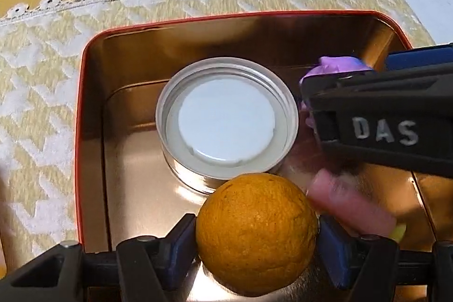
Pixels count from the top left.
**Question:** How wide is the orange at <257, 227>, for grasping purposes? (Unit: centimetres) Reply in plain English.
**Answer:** A grasp on the orange at <257, 227> requires a jaw opening of about 4.9 centimetres.

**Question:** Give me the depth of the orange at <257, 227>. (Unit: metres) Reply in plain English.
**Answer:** The estimated depth of the orange at <257, 227> from the camera is 0.126 metres.

